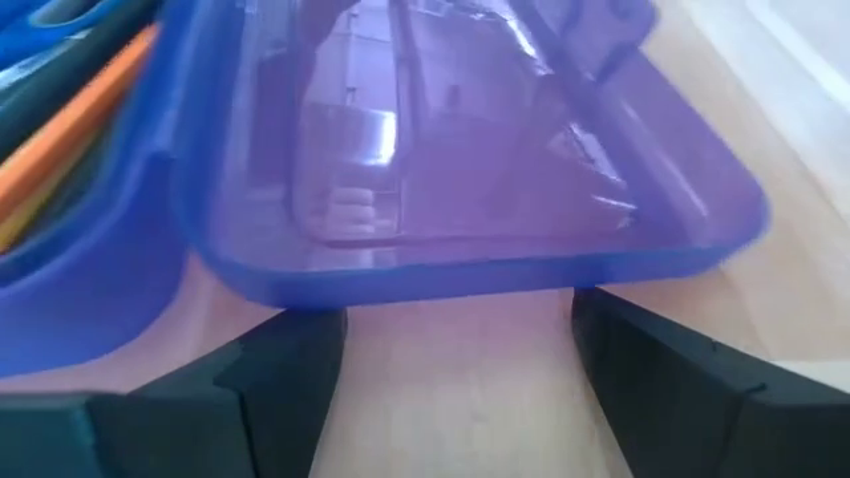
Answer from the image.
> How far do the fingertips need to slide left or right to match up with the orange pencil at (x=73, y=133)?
left 0.118 metres
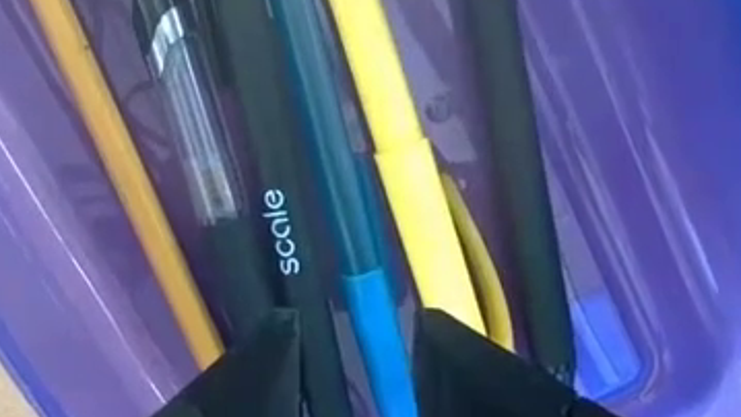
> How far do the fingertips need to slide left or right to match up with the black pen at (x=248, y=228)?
left 0.019 metres
